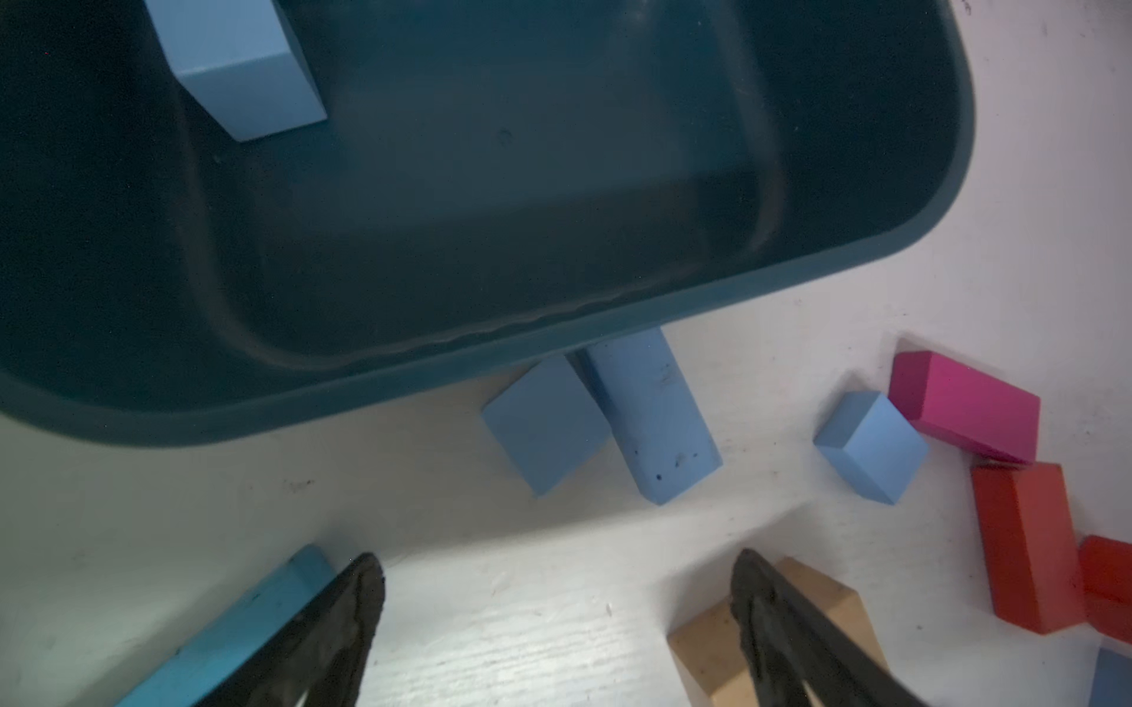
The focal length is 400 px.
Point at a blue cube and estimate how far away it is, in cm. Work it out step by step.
Pixel: (544, 418)
Opposite edges: (518, 380), (578, 466)
Size in pixels = √((578 - 518)² + (466 - 380)²) = 105 px
Actual size ≈ 3.0 cm
Distance from the camera = focal length × actual size / size in pixels = 400 × 3.0 / 105 = 11.4 cm
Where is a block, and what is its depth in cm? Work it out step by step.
Pixel: (957, 403)
Opposite edges: (950, 444), (979, 371)
Size in pixels = √((979 - 950)² + (444 - 371)²) = 79 px
Actual size ≈ 3.1 cm
Distance from the camera = focal length × actual size / size in pixels = 400 × 3.1 / 79 = 15.7 cm
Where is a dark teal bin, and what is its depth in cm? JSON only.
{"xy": [568, 172], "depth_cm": 15.4}
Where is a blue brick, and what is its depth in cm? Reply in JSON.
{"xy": [642, 393], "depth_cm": 13.8}
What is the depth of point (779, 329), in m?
0.17
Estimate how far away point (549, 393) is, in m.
0.12
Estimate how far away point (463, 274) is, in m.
0.14
